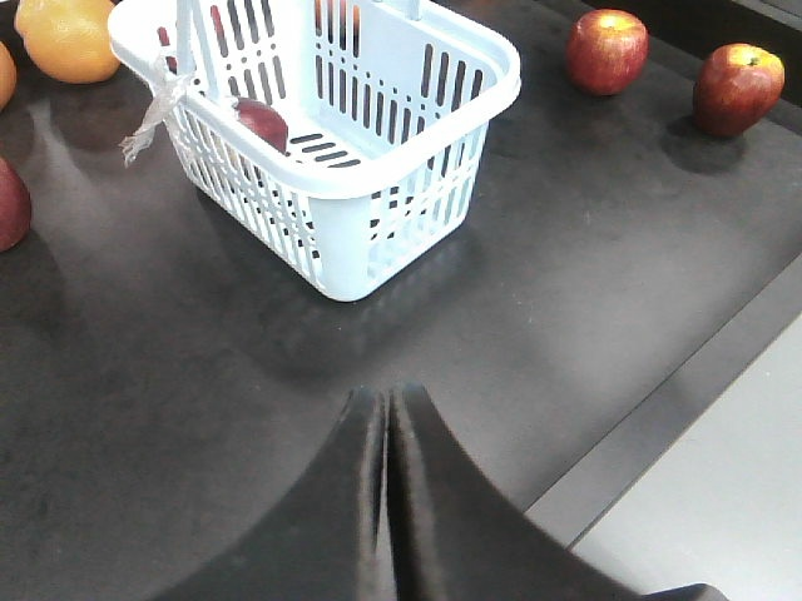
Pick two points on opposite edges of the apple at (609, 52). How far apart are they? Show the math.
True size ≈ 7.5 cm
Edges: (567, 52), (647, 52)
Size in the image = 647 − 567 = 80 px
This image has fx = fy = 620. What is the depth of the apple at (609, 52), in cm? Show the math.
Depth = focal length × true size / size in the image = 620 × 7.5 / 80 = 58.1 cm
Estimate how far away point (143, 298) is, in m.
0.470
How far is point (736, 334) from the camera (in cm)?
36.9
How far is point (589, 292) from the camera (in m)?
0.480
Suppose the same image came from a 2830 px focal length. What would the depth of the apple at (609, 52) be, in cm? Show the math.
Depth = focal length × true size / size in the image = 2830 × 7.5 / 80 = 265.3 cm
